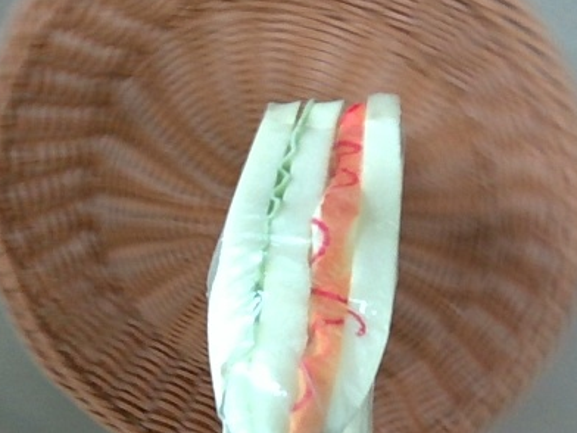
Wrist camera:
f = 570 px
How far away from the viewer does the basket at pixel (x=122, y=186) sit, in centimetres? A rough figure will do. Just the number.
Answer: 33
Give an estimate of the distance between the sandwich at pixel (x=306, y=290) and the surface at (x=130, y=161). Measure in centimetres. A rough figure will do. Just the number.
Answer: 21
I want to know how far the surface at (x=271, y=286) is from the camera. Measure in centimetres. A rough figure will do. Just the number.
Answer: 14
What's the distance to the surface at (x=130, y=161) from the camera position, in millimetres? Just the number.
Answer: 324
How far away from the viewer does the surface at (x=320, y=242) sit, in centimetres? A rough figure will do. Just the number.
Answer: 14
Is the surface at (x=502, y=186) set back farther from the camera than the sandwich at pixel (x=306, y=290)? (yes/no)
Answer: yes
